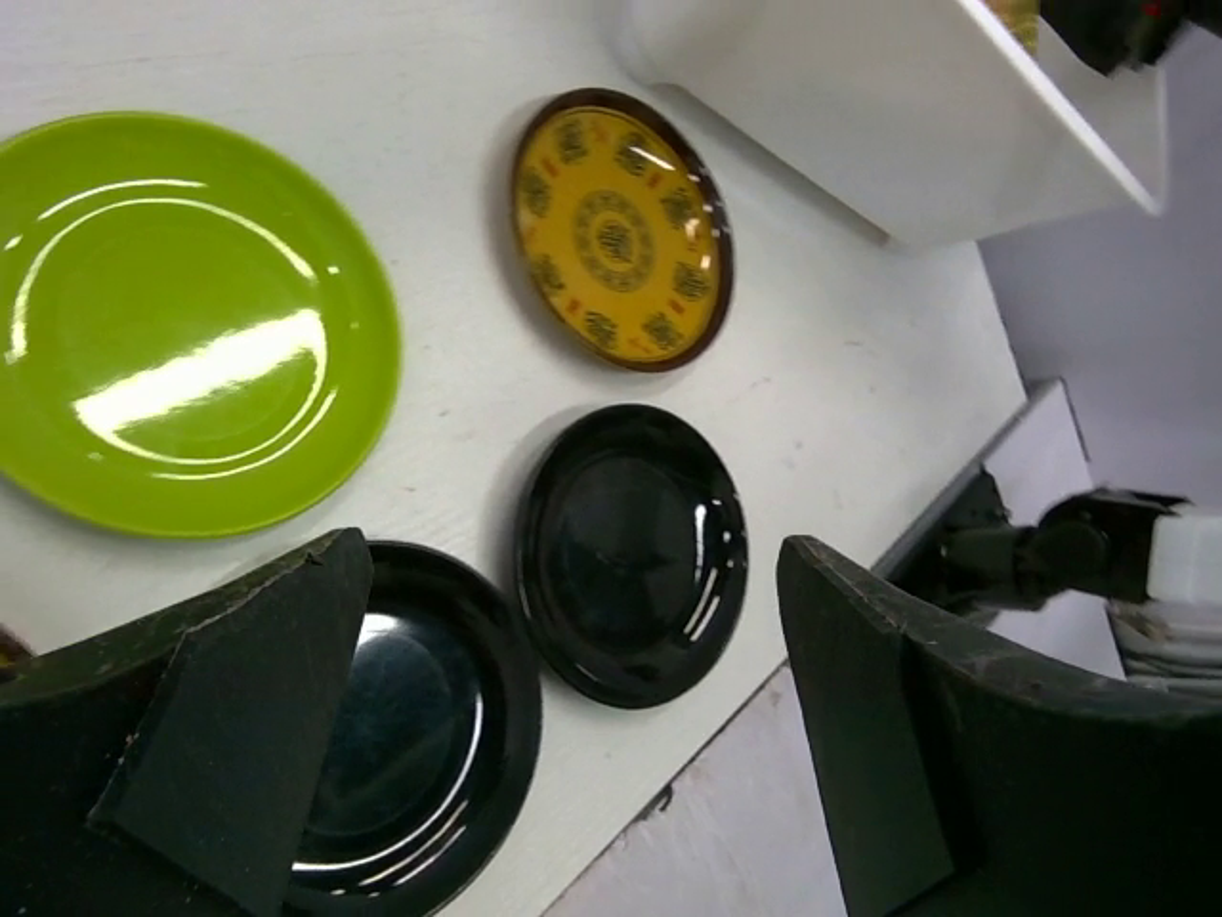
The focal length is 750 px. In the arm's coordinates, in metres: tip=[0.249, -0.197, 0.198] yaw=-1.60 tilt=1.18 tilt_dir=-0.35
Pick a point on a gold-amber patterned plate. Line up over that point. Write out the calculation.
Gold-amber patterned plate: pixel (621, 230)
Going straight down, the gripper lands at: (302, 575)
Error right in the image ≈ 0.153 m
Error up in the image ≈ 0.191 m
Image right, in the arm's axes = (cos(yaw), sin(yaw)) = (cos(-1.60), sin(-1.60)) = (-0.029, -1.000)
Image up, in the arm's axes = (-sin(yaw), cos(yaw)) = (1.000, -0.029)
Move = error right × image right + error up × image up = 0.153 × (-0.029, -1.000) + 0.191 × (1.000, -0.029) = (0.187, -0.159) m
Goal = tip + move = (0.249, -0.197) + (0.187, -0.159) = (0.436, -0.356) m
Distance to move = √(0.187² + (-0.159)²) = 0.245 m
Lined up already (within 0.02 m)? 0.245 ≥ 0.02, so no
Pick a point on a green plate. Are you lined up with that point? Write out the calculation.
Green plate: pixel (201, 329)
Going straight down, the gripper lands at: (302, 575)
Error right in the image ≈ -0.045 m
Error up in the image ≈ 0.088 m
Image right, in the arm's axes = (cos(yaw), sin(yaw)) = (cos(-1.60), sin(-1.60)) = (-0.029, -1.000)
Image up, in the arm's axes = (-sin(yaw), cos(yaw)) = (1.000, -0.029)
Move = error right × image right + error up × image up = -0.045 × (-0.029, -1.000) + 0.088 × (1.000, -0.029) = (0.089, 0.042) m
Goal = tip + move = (0.249, -0.197) + (0.089, 0.042) = (0.338, -0.155) m
Distance to move = √(0.089² + 0.042²) = 0.098 m
Lined up (within 0.02 m)? 0.098 ≥ 0.02, so no
